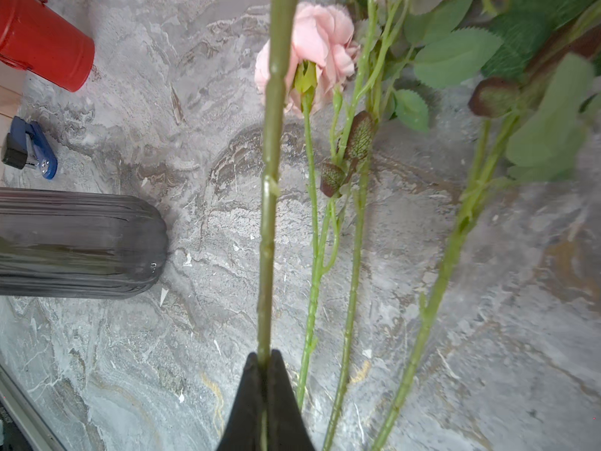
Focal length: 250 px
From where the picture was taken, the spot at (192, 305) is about 24.2 centimetres away.
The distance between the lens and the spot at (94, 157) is 33.6 centimetres.
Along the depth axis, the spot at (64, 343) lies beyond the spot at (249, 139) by 7.3 centimetres.
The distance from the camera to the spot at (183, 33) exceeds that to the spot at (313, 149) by 7.8 centimetres.
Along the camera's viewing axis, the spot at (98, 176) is 32.5 centimetres out.
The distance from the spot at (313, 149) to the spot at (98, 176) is 31.9 centimetres.
